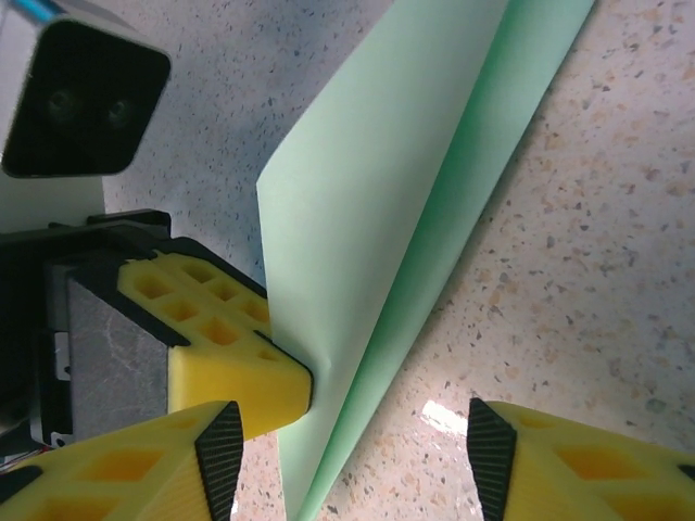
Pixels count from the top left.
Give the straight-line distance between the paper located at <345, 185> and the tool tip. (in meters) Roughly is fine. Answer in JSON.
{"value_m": 0.05}
